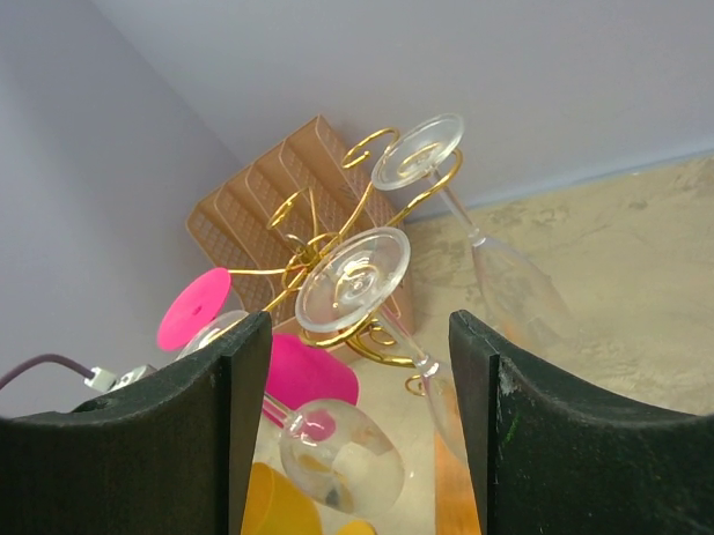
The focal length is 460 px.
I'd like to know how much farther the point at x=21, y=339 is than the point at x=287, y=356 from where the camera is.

33 centimeters

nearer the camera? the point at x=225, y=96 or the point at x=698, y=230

the point at x=698, y=230

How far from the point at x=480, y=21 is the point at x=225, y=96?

52 centimeters

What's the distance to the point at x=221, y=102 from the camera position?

91 centimeters

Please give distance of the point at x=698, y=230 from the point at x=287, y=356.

49 centimeters

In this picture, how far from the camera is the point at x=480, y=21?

60 centimeters

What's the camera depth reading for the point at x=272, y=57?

78 centimeters

